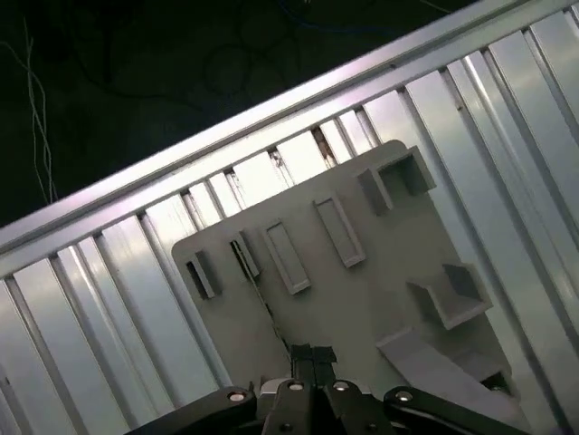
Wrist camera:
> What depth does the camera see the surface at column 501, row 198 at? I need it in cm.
29.8 cm or so.
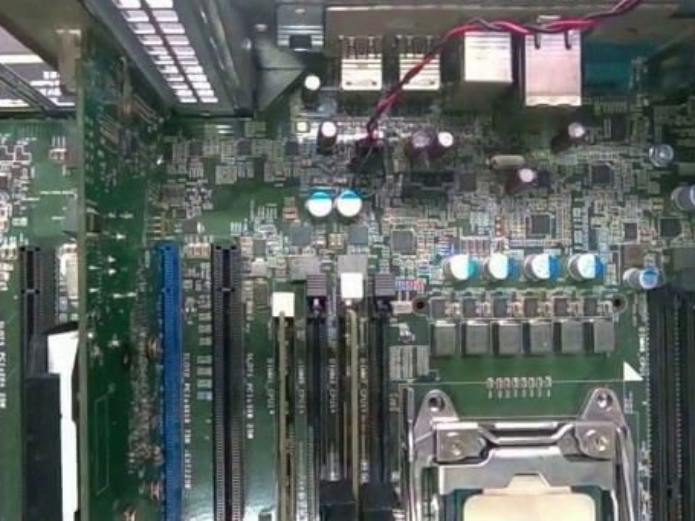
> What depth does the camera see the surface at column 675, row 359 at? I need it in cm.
20.4 cm or so.
